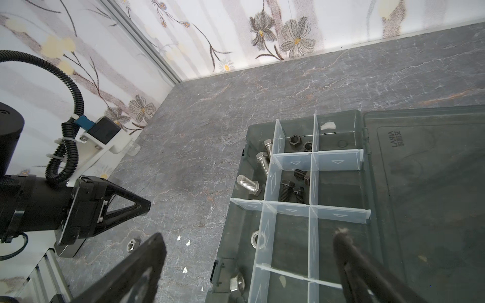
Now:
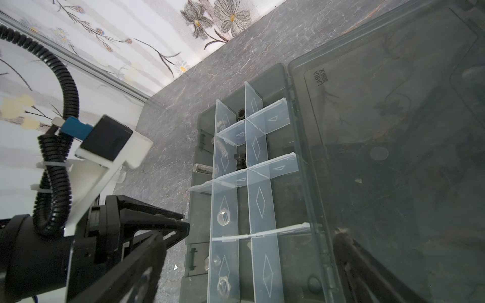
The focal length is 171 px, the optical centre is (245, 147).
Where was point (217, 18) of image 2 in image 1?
[282, 36]
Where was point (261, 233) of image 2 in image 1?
[322, 282]
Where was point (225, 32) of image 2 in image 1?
[284, 51]
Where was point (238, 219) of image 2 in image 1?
[273, 247]
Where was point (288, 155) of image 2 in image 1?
[363, 211]
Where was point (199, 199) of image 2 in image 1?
[234, 212]
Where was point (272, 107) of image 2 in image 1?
[346, 153]
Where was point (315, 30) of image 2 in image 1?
[389, 88]
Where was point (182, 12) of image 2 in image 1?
[251, 19]
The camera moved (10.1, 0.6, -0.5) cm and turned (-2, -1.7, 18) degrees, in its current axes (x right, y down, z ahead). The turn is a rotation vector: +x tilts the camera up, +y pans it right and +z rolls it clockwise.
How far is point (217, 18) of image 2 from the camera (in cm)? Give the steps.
Same point in image 1: (282, 36)
Lens distortion: small, but non-square pixels can throw off triangulation
Depth by eye ~ 48.4 cm
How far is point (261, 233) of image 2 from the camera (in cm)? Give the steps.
Same point in image 1: (322, 282)
Lens distortion: small, but non-square pixels can throw off triangulation
Depth by eye ~ 17.8 cm
